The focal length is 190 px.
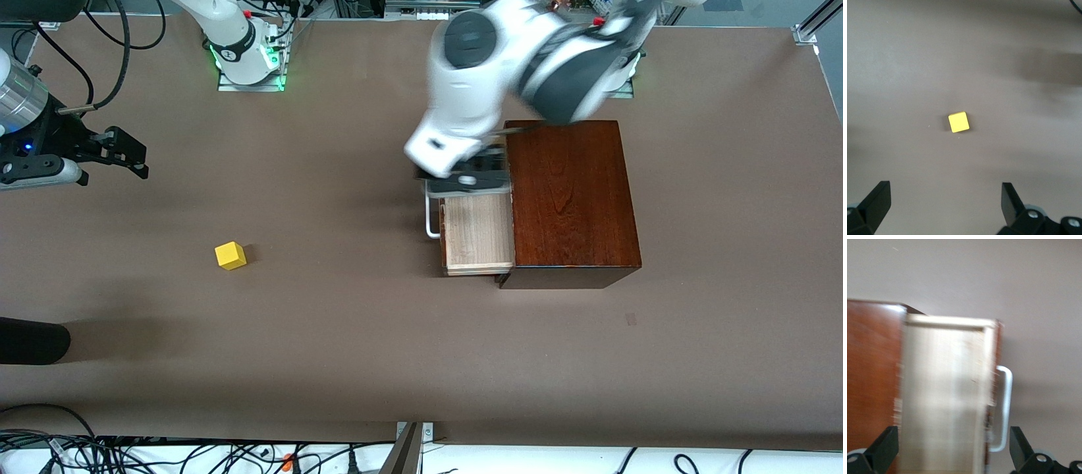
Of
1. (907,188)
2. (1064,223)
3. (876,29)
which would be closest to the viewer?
(1064,223)

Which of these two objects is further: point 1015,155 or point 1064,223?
point 1015,155

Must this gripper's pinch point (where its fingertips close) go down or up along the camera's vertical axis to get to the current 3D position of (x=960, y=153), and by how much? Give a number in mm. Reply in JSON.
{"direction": "down", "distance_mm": 51}

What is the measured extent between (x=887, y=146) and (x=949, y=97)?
0.25 m

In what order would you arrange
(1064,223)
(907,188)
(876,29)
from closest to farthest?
(1064,223) → (876,29) → (907,188)

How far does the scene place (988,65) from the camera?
57.0 cm

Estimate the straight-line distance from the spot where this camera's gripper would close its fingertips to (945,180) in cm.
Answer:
46.2

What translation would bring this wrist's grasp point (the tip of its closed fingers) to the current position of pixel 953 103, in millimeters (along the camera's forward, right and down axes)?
(416, -19, -101)

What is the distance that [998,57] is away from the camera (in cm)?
56.8

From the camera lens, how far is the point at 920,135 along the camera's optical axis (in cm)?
58.6

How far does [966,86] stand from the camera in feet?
1.89

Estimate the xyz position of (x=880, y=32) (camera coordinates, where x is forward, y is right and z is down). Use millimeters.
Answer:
(555, -248, -254)

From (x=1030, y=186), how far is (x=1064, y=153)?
0.15 m

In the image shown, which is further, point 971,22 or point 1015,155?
point 1015,155

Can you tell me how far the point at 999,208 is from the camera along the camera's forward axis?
2.009ft

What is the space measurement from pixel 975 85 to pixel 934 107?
141mm

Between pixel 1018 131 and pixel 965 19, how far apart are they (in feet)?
1.22

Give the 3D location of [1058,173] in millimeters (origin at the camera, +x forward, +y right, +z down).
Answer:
(605, 300, 180)

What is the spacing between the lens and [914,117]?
58.0 centimetres

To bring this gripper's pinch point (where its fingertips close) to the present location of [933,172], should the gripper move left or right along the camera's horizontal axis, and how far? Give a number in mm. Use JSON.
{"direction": "left", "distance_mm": 84}

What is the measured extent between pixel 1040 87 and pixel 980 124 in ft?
0.70

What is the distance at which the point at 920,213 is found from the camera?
0.61 m

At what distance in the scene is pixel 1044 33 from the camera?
0.56m

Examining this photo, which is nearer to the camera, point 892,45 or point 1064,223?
point 1064,223

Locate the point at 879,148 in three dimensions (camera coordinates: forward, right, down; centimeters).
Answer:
(58.7, -26.9, 9.8)

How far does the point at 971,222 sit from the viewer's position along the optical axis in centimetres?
61.5

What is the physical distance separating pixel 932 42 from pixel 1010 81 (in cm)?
26.0
